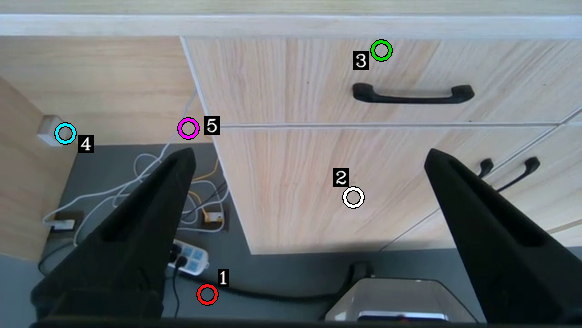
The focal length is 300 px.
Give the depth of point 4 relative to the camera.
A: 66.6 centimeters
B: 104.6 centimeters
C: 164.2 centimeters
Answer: B: 104.6 centimeters
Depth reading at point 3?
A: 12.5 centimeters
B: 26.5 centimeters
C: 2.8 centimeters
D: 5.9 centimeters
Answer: B: 26.5 centimeters
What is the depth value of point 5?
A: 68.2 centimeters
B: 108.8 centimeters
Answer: B: 108.8 centimeters
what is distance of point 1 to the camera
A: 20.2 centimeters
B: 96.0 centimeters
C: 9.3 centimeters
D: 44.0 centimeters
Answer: B: 96.0 centimeters
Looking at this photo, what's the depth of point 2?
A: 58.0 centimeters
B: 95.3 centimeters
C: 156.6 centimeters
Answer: A: 58.0 centimeters
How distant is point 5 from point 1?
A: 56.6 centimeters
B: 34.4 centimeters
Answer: A: 56.6 centimeters
